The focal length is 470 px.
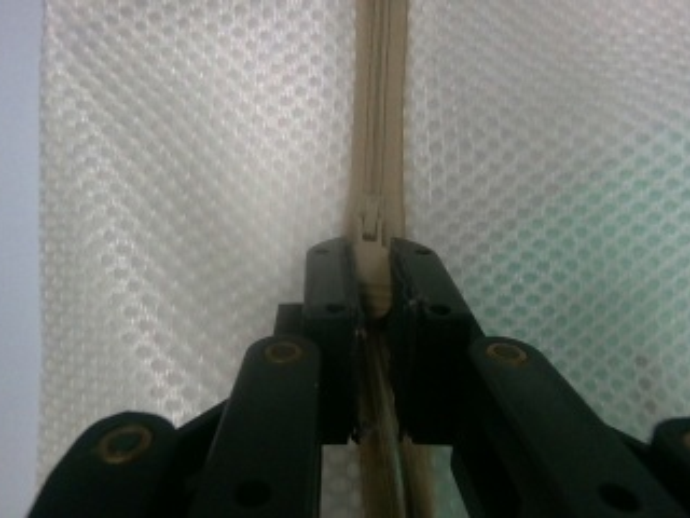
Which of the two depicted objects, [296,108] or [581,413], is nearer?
[581,413]

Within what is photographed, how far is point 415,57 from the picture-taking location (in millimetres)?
102

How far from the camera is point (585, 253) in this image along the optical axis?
0.119 metres

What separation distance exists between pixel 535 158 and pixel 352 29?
0.182 feet

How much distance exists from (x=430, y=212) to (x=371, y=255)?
1.6cm

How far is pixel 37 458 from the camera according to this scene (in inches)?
4.40

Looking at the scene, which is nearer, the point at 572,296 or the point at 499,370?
the point at 499,370

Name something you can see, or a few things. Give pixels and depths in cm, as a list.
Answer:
- zip [378,111]: 9.9 cm
- bag [190,162]: 11.4 cm

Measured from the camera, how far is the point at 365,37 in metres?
0.099

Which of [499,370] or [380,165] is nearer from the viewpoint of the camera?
[499,370]

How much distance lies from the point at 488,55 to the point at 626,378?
8.6 cm

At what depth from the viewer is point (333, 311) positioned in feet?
0.250

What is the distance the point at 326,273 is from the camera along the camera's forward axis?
3.34 inches

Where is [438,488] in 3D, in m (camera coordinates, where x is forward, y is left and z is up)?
(0.095, -0.019, -0.046)

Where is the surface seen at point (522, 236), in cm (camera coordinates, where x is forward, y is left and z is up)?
(11.9, -4.4, 0.6)

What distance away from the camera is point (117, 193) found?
111 millimetres

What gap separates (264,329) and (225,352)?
0.011 metres

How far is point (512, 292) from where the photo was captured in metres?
0.119
